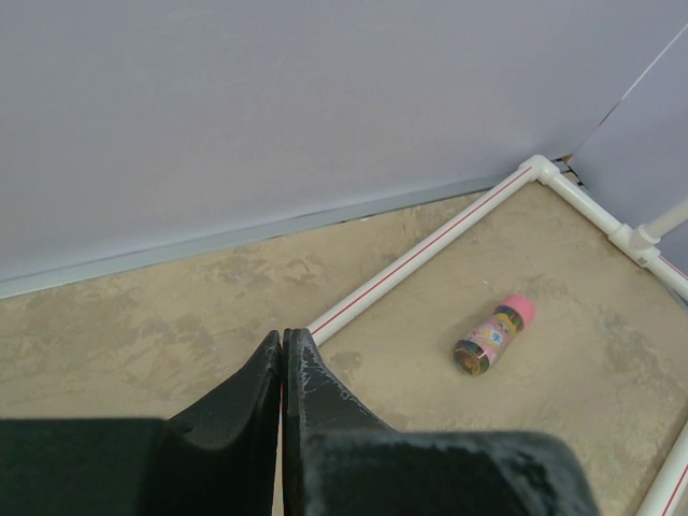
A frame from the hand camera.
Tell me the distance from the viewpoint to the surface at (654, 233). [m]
0.690m
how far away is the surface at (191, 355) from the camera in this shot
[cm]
48.5cm
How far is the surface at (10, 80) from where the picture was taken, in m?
0.326m
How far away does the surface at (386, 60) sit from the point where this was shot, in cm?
47.8cm
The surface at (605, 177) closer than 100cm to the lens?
yes
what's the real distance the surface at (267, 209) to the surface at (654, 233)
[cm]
55.5cm
